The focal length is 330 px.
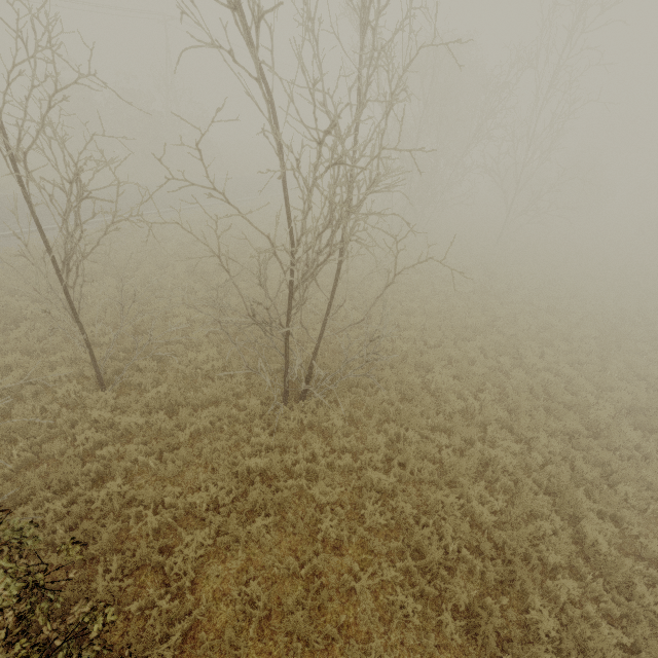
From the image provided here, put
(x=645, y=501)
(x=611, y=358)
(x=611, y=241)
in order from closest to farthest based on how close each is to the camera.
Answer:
(x=645, y=501), (x=611, y=358), (x=611, y=241)

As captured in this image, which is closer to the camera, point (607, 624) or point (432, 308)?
point (607, 624)

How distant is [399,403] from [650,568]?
605cm

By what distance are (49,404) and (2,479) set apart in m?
1.80

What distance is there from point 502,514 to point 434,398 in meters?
3.38

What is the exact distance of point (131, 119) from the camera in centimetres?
2969

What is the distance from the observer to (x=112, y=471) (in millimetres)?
7133

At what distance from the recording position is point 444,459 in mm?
8516

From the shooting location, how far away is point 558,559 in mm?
6590

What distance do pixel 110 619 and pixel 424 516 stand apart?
563 cm

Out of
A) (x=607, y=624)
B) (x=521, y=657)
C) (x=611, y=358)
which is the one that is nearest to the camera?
(x=521, y=657)

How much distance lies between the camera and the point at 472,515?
24.6 feet

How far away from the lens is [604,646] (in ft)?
17.7

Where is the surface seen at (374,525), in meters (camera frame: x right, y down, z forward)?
(0.96, 4.14, 6.92)

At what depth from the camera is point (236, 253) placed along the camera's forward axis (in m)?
17.3

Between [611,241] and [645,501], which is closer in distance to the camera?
[645,501]

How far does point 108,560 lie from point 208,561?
1.70 m

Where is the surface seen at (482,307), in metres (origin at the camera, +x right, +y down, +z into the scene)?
(7.39, -1.01, 15.83)

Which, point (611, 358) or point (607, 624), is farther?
point (611, 358)

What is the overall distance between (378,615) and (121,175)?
32957mm

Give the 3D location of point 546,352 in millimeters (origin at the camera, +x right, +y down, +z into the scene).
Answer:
(8587, 914, 12992)

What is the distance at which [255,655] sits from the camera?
5176mm

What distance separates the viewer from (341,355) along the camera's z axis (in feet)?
37.1
